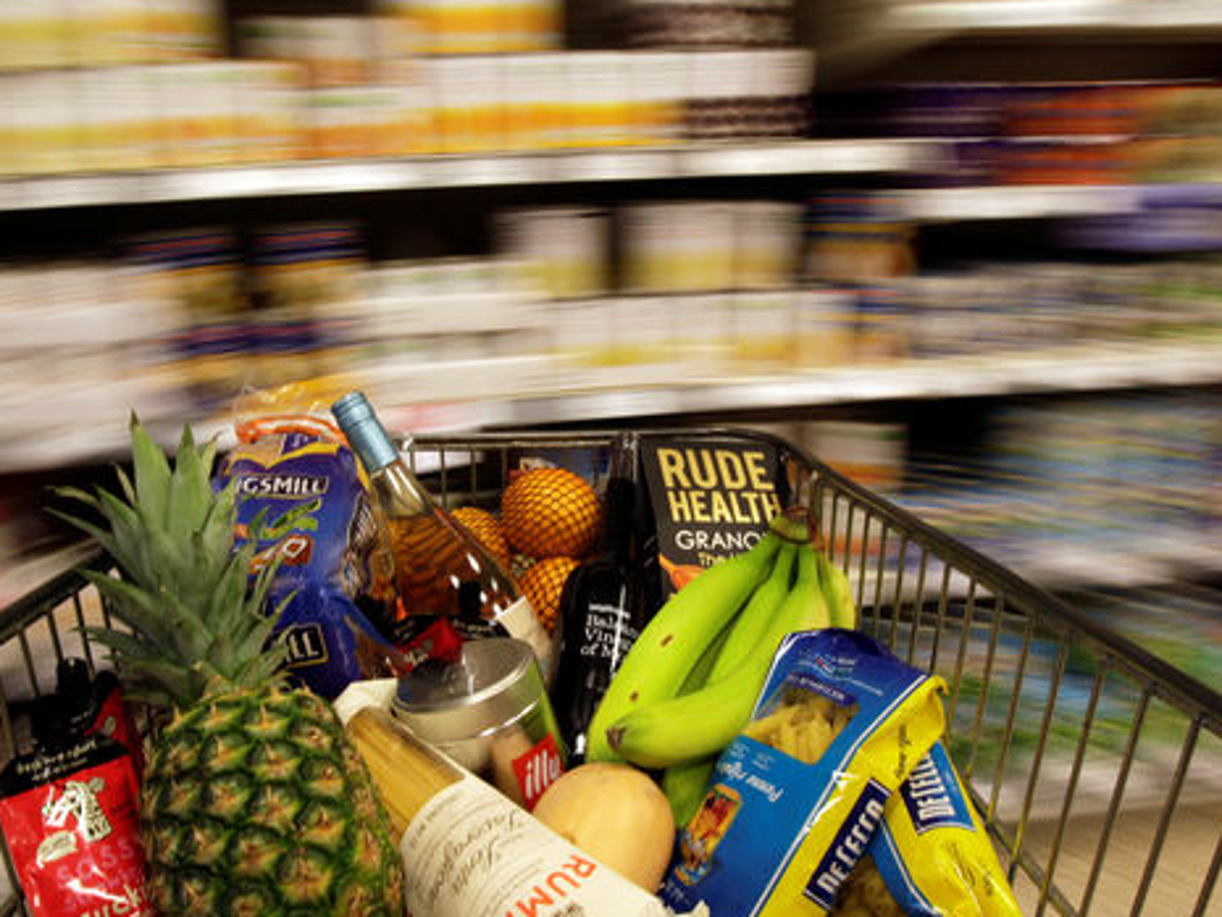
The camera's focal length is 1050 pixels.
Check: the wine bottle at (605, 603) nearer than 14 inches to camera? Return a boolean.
false
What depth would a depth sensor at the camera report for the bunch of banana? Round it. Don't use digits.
twenty-eight inches
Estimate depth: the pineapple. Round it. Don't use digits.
nineteen inches
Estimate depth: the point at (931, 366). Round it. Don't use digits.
thirty-nine inches
